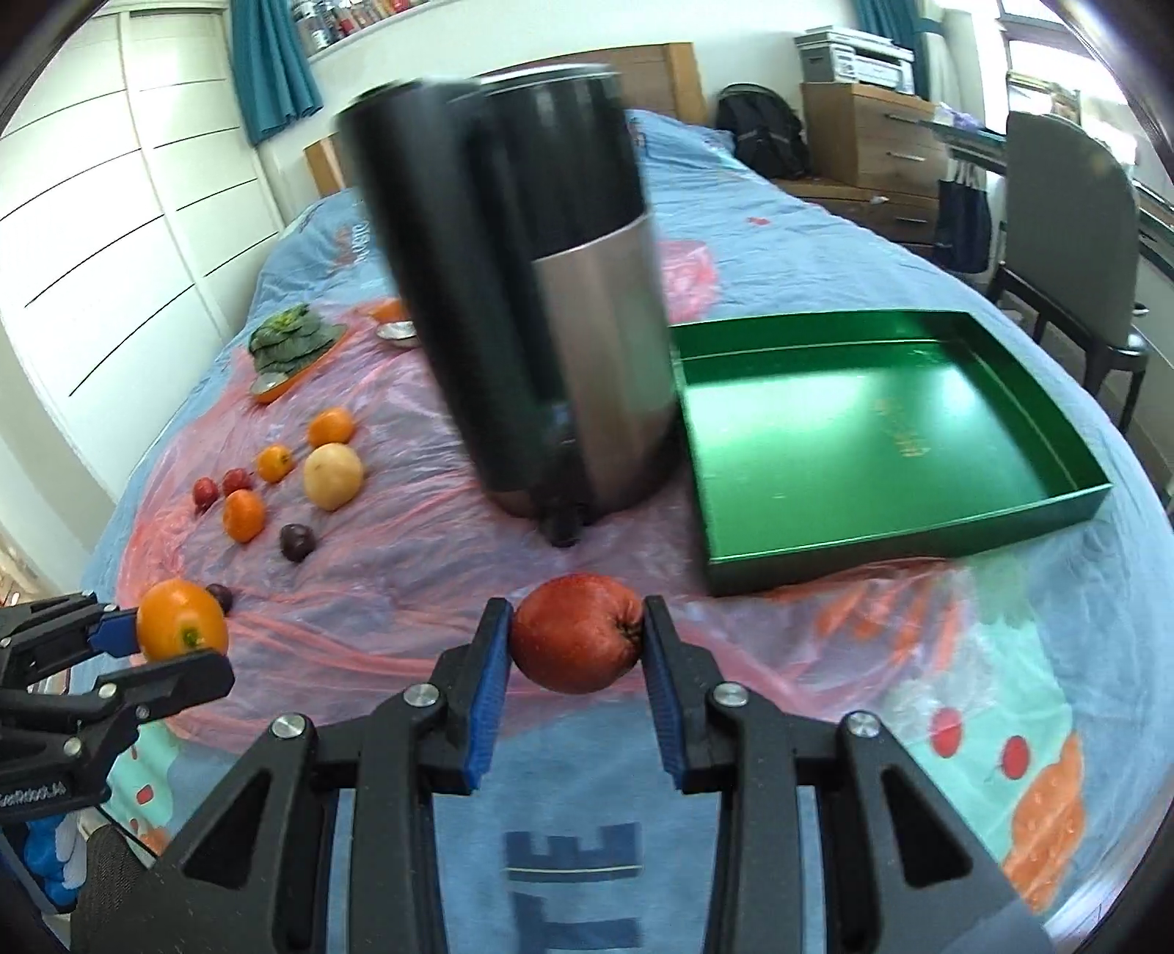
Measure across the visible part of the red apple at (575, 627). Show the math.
Actual size ≈ 3.0 cm
Edge pixels: (573, 694), (578, 572)
Size in pixels = √((578 - 573)² + (694 - 572)²) = 122 px
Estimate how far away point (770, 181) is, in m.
1.18
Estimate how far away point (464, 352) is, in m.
0.12
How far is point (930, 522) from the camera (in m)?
0.20
